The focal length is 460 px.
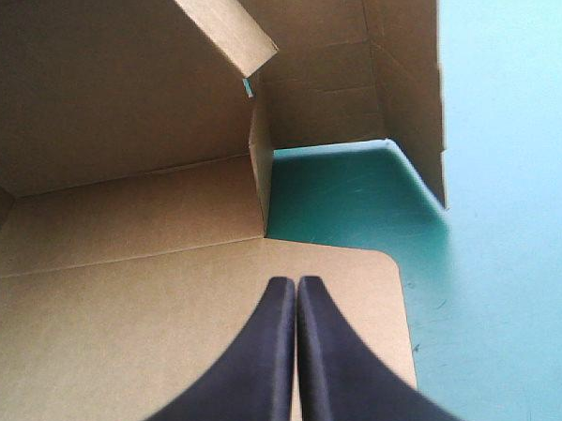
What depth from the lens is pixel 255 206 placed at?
0.365 meters

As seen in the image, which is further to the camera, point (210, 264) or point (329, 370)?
point (210, 264)

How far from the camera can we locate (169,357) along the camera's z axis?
0.974 ft

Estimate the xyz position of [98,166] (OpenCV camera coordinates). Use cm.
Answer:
(-16.2, -3.9, 41.5)

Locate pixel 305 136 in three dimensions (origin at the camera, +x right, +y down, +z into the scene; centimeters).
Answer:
(2.1, -6.3, 38.9)

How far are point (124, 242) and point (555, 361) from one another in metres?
0.303

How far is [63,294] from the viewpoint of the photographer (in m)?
0.355

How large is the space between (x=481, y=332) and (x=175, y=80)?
0.876 feet

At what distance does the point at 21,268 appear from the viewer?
1.267ft

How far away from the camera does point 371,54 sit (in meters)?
0.331

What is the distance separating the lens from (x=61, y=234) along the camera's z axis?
0.401m

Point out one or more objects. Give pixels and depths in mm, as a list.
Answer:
- lid (127, 341): 312 mm

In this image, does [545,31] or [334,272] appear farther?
[545,31]

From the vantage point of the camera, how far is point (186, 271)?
1.113 ft

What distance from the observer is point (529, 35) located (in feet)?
1.425

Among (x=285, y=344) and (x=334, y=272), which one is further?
(x=334, y=272)

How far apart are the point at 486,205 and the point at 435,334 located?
103mm

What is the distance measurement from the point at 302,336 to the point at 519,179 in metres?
0.286
